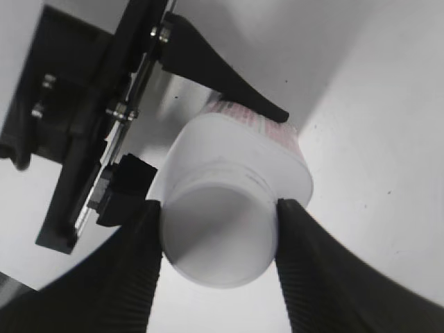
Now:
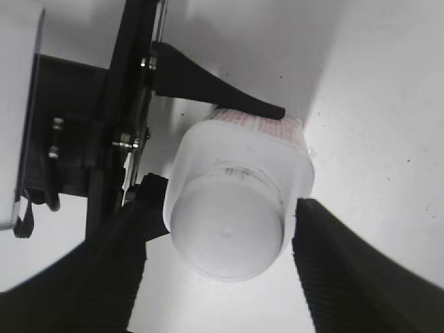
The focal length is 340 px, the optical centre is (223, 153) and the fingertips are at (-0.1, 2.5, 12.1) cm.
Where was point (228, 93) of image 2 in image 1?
[238, 85]
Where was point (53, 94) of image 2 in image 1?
[49, 47]
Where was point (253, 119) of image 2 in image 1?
[259, 120]
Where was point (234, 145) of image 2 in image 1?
[238, 145]
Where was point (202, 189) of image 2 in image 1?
[201, 188]
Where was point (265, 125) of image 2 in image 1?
[270, 130]
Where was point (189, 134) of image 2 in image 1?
[192, 124]
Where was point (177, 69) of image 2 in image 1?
[189, 49]
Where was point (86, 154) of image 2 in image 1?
[74, 120]
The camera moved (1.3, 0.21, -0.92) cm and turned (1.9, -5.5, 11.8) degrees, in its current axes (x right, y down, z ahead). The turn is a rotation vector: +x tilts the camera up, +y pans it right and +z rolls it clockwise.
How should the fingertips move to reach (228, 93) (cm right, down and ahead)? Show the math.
Match in image 1: (238, 85)
Lens distortion: small
Corrected for the turn = (238, 85) rotated by (-1.9, 5.5, -11.8) degrees = (257, 91)
Parallax in x = 257 - 228 = 29 px
Pixels from centre = 257 - 223 = 34 px
Depth = (focal length × move right - pixels from centre × move ahead) / parallax = (340 × 1.3 - 34 × (-0.92)) / 29 = (442 - (-31.28)) / 29 = 473.28 / 29 = 16.3 cm
Right of the camera = (x - centre x) × depth / focal length = (228 - 223) × 16.3 / 340 = 0.2 cm
Down from the camera = (y - centre y) × depth / focal length = (93 - 153) × 16.3 / 340 = -2.9 cm
Offset = (right, down, depth) - fingertips = (0.2, -2.9, 16.3) - (-0.1, 2.5, 12.1) = (0.3, -5.4, 4.2) cm
Between the fingers? no
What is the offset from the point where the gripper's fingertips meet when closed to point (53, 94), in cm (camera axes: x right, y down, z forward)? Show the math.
Match in image 1: (49, 47)
Lens distortion: small
Corrected for the turn = (49, 47) rotated by (-1.9, 5.5, -11.8) degrees = (74, 96)
Parallax in x = 74 - 53 = 21 px
Pixels from centre = 74 - 223 = -149 px
Depth = (focal length × move right - pixels from centre × move ahead) / parallax = (340 × 1.3 - (-149) × (-0.92)) / 21 = (442 - 137.08) / 21 = 304.92 / 21 = 14.5 cm
Right of the camera = (x - centre x) × depth / focal length = (53 - 223) × 14.5 / 340 = -7.2 cm
Down from the camera = (y - centre y) × depth / focal length = (94 - 153) × 14.5 / 340 = -2.5 cm
Offset = (right, down, depth) - fingertips = (-7.2, -2.5, 14.5) - (-0.1, 2.5, 12.1) = (-7.1, -5.0, 2.4) cm
Between the fingers? no
